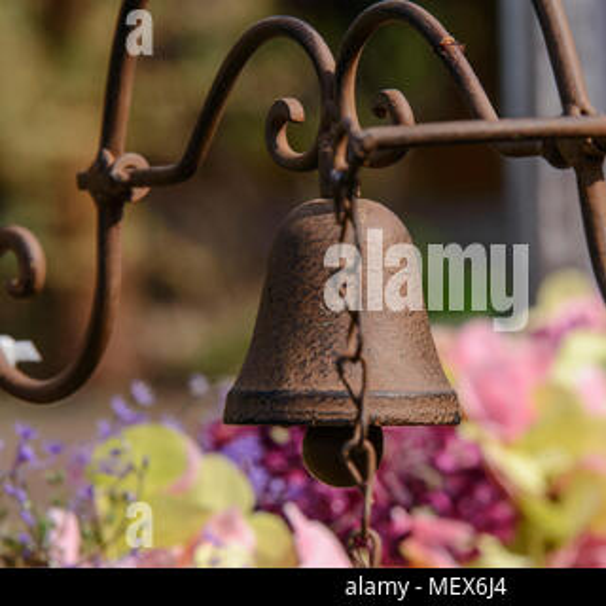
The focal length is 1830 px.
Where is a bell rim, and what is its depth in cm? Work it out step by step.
Position in the image: (341, 408)
Opposite edges: (226, 408), (459, 409)
Size in the image = √((459 - 226)² + (409 - 408)²) = 233 px
Actual size ≈ 7.8 cm
Depth = focal length × actual size / size in the image = 1830 × 7.8 / 233 = 61.3 cm
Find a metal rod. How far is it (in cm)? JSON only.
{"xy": [576, 127], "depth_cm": 57.8}
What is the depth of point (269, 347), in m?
0.64
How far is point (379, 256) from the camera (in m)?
0.64
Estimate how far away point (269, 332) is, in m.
0.65
